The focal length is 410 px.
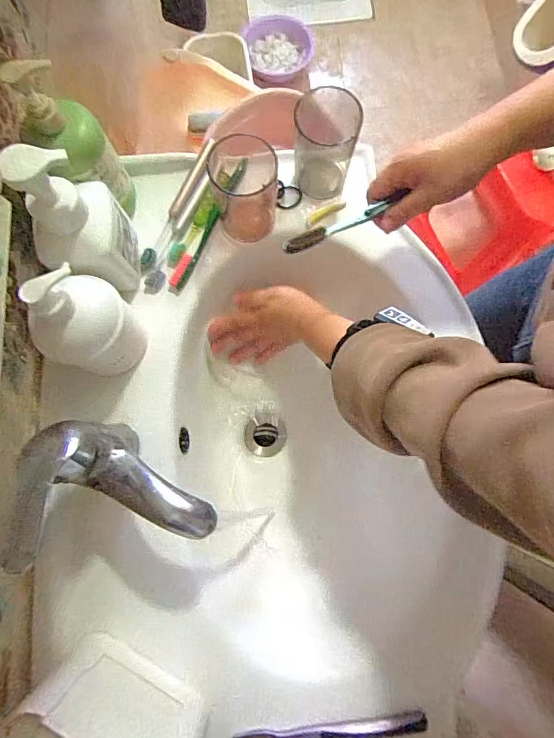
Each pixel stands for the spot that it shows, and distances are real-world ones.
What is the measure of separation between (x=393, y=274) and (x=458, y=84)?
4.266ft

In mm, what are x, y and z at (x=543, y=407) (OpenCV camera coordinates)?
(147, 21, 227)

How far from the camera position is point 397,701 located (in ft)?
1.31

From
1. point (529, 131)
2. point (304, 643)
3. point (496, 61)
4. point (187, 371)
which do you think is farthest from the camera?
point (496, 61)

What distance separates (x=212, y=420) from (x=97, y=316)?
229 millimetres

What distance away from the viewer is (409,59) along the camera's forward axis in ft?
4.40

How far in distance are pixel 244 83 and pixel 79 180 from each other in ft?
1.64

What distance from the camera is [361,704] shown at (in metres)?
0.40

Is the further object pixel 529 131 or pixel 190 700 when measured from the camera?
pixel 190 700

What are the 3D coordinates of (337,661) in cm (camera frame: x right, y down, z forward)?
(6.0, 28.7, 42.4)

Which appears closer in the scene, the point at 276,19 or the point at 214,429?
the point at 214,429

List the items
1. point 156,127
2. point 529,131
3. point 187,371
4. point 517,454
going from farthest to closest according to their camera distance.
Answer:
point 156,127 → point 187,371 → point 529,131 → point 517,454

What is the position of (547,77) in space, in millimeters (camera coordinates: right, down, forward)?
(203, -219, 295)

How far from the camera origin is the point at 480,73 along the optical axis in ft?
4.32

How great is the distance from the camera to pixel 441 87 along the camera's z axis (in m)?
1.34

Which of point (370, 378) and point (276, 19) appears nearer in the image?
point (370, 378)

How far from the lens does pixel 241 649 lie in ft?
1.40

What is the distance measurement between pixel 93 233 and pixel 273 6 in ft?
5.65

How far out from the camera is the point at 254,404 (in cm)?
56.5

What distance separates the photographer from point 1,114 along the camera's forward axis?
1.224ft

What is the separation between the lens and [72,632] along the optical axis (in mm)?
386

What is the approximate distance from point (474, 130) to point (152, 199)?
39.1 cm

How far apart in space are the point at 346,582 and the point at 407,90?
58.95 inches
